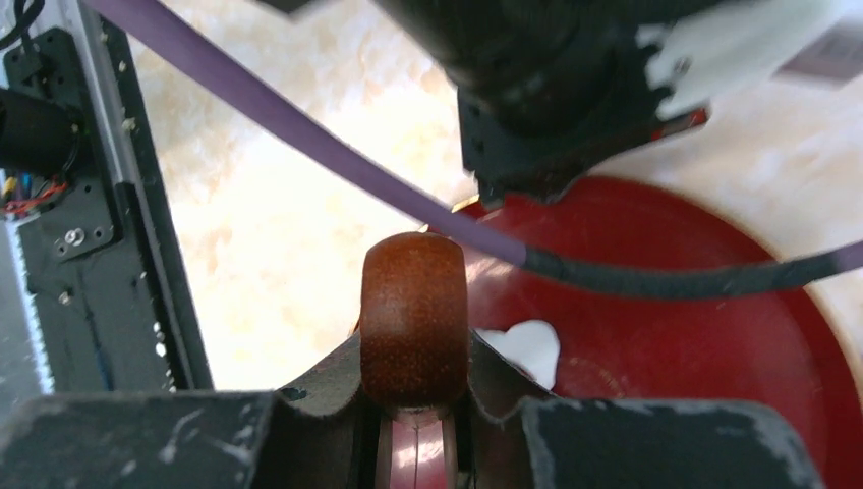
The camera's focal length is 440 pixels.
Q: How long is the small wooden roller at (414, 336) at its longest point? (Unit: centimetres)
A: 3.0 centimetres or so.
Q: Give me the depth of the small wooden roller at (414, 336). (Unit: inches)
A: The camera is 2.8 inches from the small wooden roller at (414, 336).
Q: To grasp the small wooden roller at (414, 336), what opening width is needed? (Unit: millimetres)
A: 18 millimetres or so.
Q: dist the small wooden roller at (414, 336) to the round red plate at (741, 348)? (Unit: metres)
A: Estimated: 0.274 metres.
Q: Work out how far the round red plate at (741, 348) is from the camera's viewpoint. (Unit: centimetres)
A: Roughly 26.4 centimetres.
